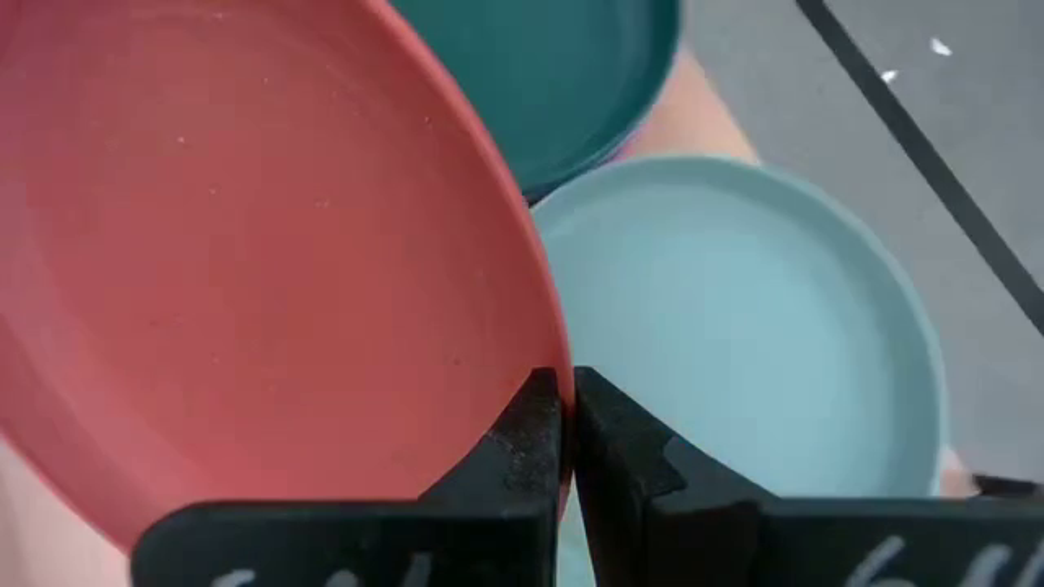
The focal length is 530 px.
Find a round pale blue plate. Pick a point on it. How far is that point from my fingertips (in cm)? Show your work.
Where the fingertips would meet: pixel (569, 386), depth: about 10.9 cm
Round pale blue plate: pixel (744, 315), depth: about 23.3 cm
Ahead = object depth - fingertip depth = 23.3 - 10.9 = 12.4 cm
Right of the fingertips: about 9.0 cm
Down from the fingertips: about -1.0 cm
Straight-line distance = sqrt(ahead^2 + right^2 + down^2) = sqrt(12.4^2 + 9.0^2 + (-1.0)^2) = 15.4 cm
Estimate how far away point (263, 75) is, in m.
0.113
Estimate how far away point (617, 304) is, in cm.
23.4
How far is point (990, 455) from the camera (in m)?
1.291
